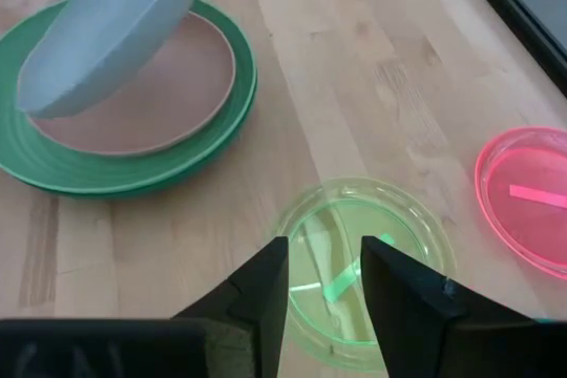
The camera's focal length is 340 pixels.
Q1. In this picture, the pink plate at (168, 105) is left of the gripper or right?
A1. left

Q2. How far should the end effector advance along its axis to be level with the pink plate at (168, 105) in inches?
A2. 8.8 inches

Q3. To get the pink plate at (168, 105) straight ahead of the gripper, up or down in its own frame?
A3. up

